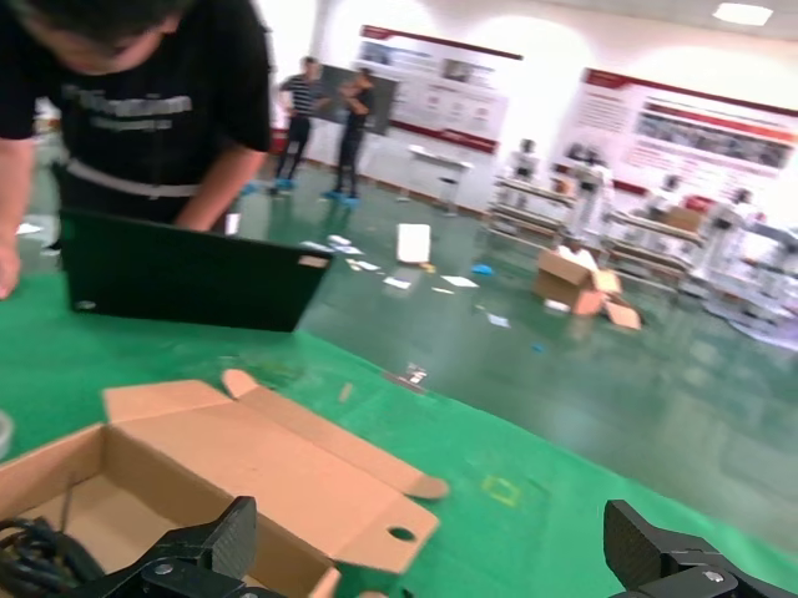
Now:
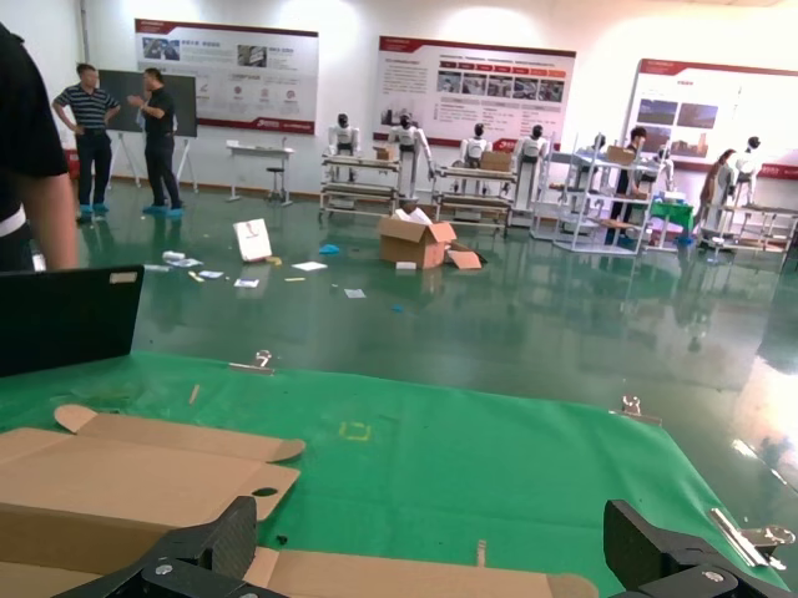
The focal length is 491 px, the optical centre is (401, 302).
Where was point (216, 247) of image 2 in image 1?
[376, 241]
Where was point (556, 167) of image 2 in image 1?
[754, 239]
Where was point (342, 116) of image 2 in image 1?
[528, 141]
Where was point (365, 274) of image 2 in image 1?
[512, 303]
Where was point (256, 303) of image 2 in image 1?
[398, 303]
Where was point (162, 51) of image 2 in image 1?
[377, 55]
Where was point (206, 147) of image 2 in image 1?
[391, 147]
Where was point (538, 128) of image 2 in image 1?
[743, 193]
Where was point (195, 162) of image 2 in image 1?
[378, 159]
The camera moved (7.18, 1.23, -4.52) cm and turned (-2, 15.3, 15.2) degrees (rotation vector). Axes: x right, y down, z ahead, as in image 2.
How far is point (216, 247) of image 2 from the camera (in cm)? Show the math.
Match in image 1: (376, 241)
Lens distortion: small
Corrected for the turn = (376, 241) rotated by (2, -15.3, -15.2) degrees = (222, 247)
Parallax in x = 222 - 216 = 6 px, too small to triangulate
Depth ≈ 437.4 cm
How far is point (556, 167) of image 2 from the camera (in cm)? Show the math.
Match in image 1: (754, 239)
Lens distortion: small
Corrected for the turn = (754, 239) rotated by (2, -15.3, -15.2) degrees = (561, 167)
Parallax in x = 561 - 556 = 5 px, too small to triangulate
Depth ≈ 493.7 cm
